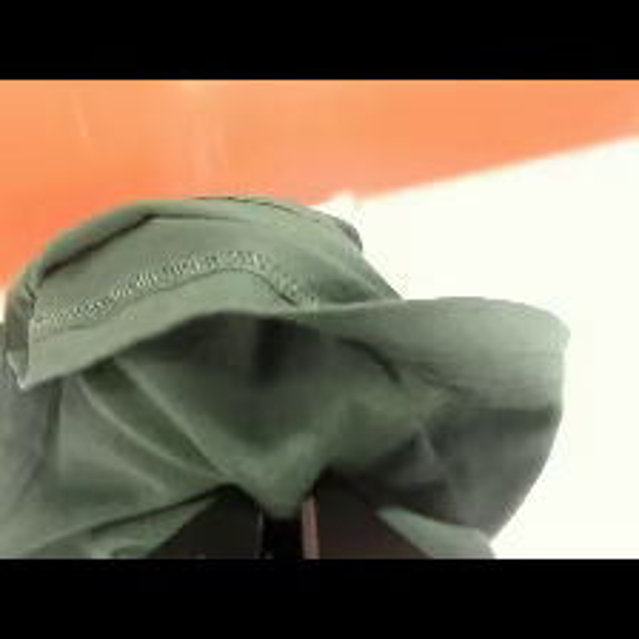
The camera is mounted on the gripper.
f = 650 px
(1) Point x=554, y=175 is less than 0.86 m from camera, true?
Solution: Yes.
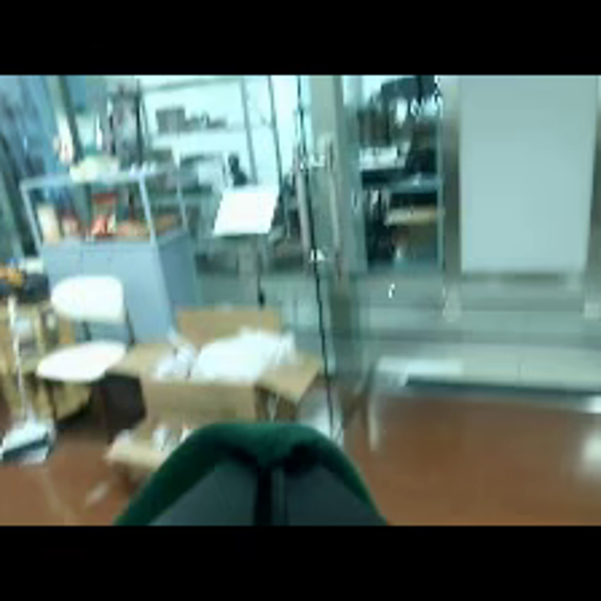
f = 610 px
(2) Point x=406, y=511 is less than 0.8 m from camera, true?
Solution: No.
